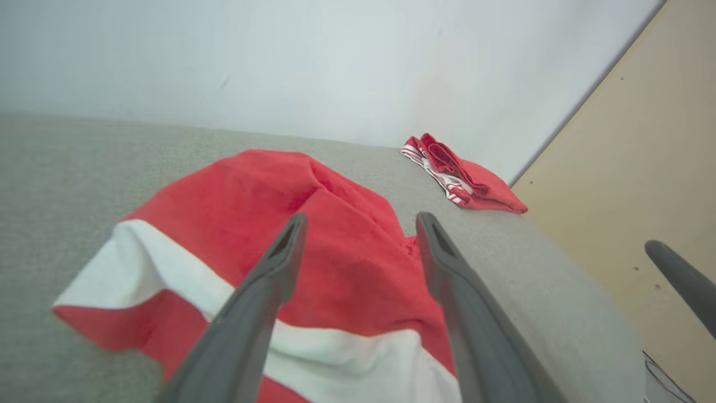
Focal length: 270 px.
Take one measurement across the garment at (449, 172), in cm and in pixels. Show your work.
Actual span ≈ 22.9 cm
Edge pixels: (404, 145), (513, 211)
Apparent span = √((513 − 404)² + (211 − 145)²) = 127 px
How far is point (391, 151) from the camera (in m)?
0.487
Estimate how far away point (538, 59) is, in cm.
73.2
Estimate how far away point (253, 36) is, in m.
0.405
